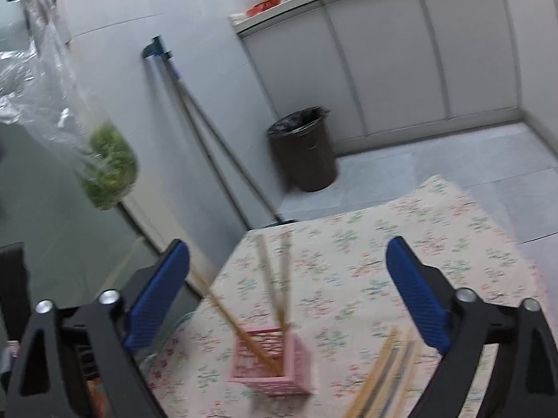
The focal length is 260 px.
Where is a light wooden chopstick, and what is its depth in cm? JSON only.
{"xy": [251, 344], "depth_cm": 27.2}
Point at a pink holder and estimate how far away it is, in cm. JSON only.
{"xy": [249, 371], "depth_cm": 26.4}
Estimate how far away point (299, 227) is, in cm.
56.5
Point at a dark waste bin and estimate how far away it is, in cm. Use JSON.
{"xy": [298, 137], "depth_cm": 101.4}
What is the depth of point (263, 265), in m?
0.51
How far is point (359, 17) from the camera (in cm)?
90.7
